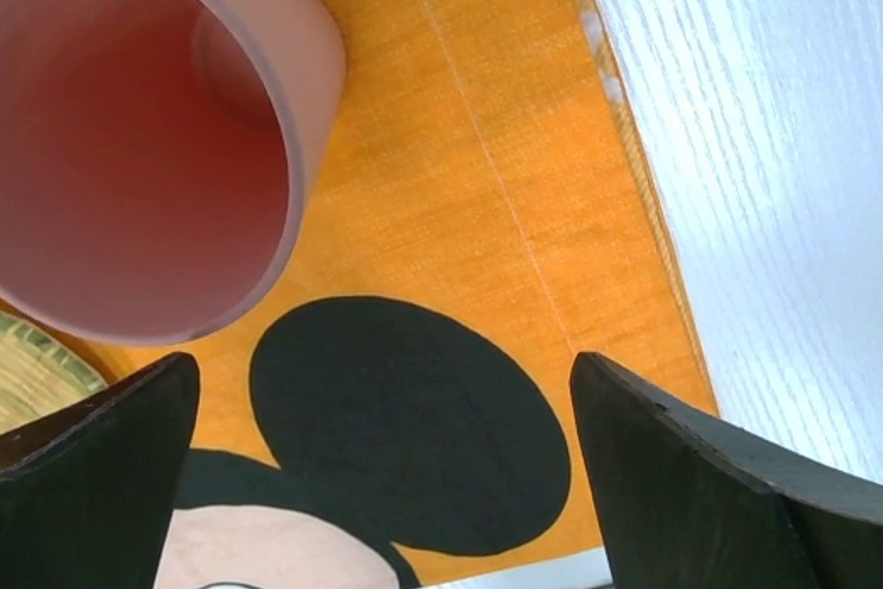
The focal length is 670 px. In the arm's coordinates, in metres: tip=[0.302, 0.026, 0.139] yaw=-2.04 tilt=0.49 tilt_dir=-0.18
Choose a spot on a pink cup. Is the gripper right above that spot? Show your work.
Pink cup: pixel (114, 132)
Spot straight below the gripper: (434, 200)
Error right in the picture ≈ -0.088 m
Error up in the picture ≈ 0.038 m
Picture right, in the arm's axes = (cos(yaw), sin(yaw)) = (cos(-2.04), sin(-2.04)) = (-0.452, -0.892)
Picture up, in the arm's axes = (-sin(yaw), cos(yaw)) = (0.892, -0.452)
Move = error right · picture right + error up · picture up = -0.088 · (-0.452, -0.892) + 0.038 · (0.892, -0.452) = (0.074, 0.061) m
New position = tip + move = (0.302, 0.026) + (0.074, 0.061) = (0.376, 0.087) m
Distance to move = √(0.074² + 0.061²) = 0.096 m
Lined up (within 0.02 m)? 0.096 ≥ 0.02, so no
